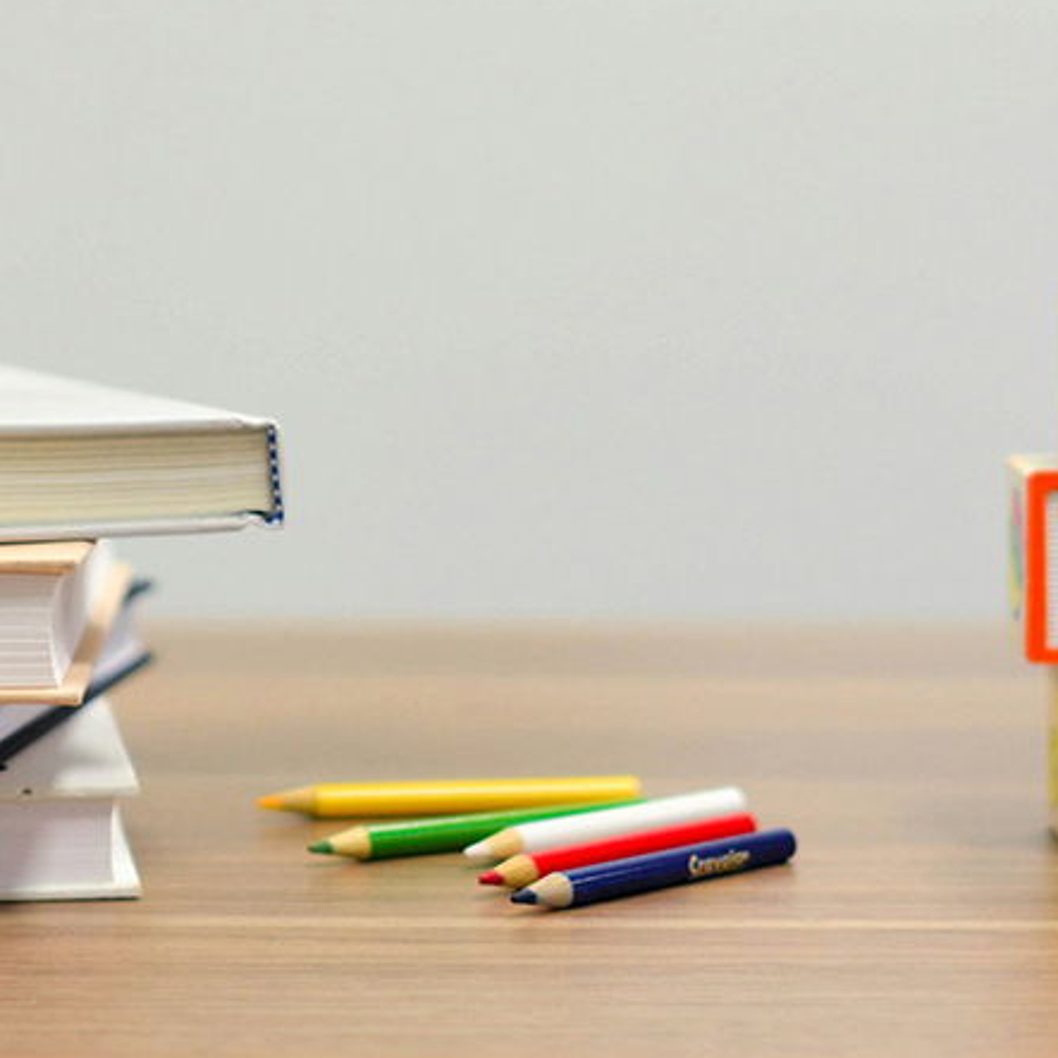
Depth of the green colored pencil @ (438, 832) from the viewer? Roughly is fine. Roughly 687mm
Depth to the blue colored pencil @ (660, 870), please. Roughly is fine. Roughly 659mm
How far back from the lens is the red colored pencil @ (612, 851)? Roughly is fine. Roughly 671mm
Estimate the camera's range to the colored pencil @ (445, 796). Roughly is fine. Roughly 715mm
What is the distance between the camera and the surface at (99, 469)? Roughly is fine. Roughly 677mm
